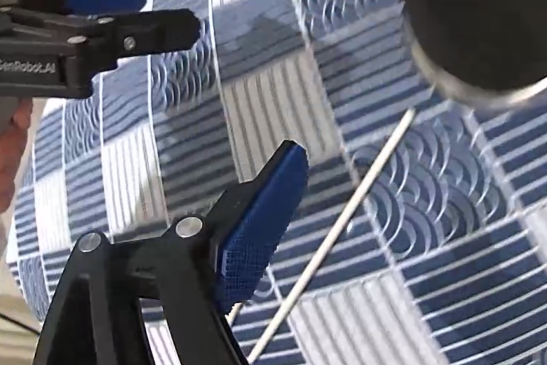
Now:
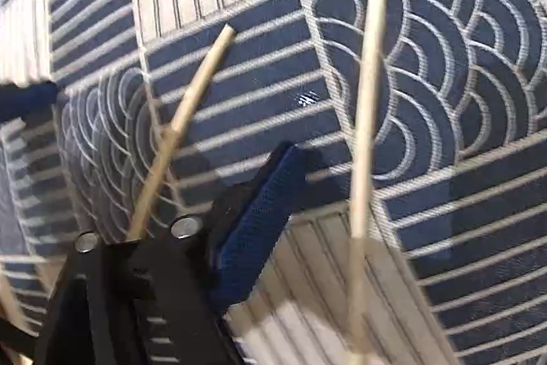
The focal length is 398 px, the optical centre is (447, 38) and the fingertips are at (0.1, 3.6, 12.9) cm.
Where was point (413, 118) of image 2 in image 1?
[413, 224]
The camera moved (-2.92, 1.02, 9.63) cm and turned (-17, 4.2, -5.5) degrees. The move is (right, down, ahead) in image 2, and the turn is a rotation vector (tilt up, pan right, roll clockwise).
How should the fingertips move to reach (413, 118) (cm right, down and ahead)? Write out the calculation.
In image 1: (413, 224)
Lens distortion: too large to triangulate
Depth by eye ≈ 12.2 cm
Right of the camera = (x − centre x) × depth / focal length = (413 − 447) × 12.2 / 398 = -1.0 cm
Down from the camera = (y − centre y) × depth / focal length = (118 − 38) × 12.2 / 398 = 2.5 cm
From the fingertips = (right, down, depth) − fingertips = (-1.0, 2.5, 12.2) − (0.1, 3.6, 12.9) = (-1.1, -1.1, -0.7) cm
Is that point where the fingertips would close? maybe
